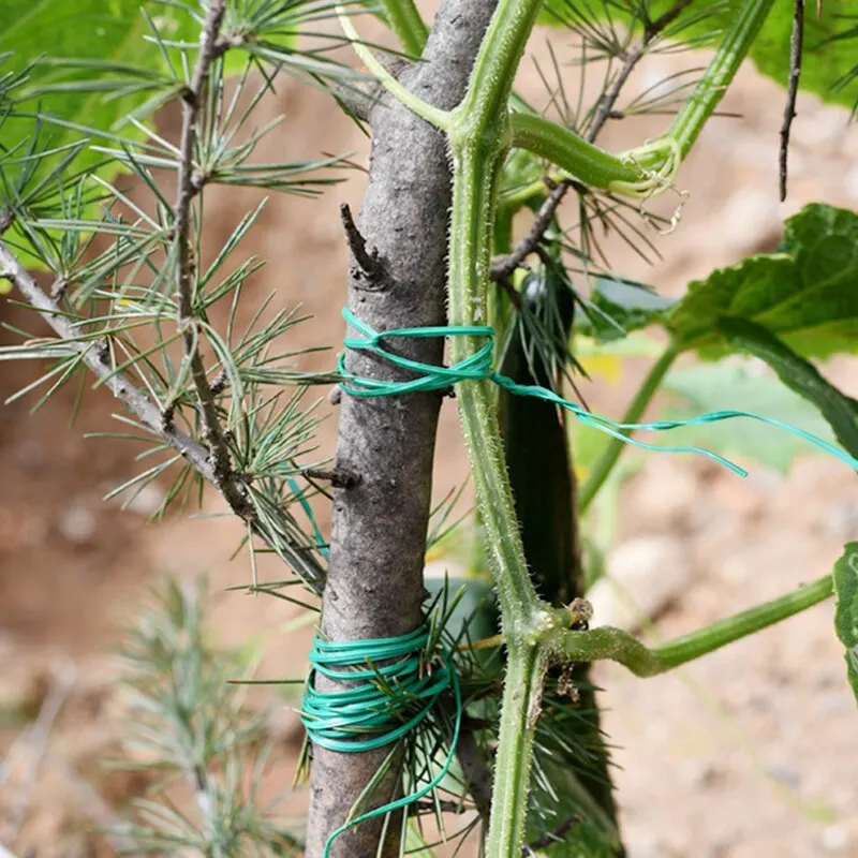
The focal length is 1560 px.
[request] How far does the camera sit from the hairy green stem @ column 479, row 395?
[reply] It's about 13.5 inches away.
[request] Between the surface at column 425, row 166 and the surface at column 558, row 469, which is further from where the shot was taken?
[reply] The surface at column 558, row 469, I'd say.
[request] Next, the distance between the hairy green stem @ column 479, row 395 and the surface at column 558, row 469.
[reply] Somewhere around 4.0 inches.
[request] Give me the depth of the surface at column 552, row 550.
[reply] That's 17.6 inches.
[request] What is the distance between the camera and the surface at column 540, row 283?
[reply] About 16.6 inches from the camera.
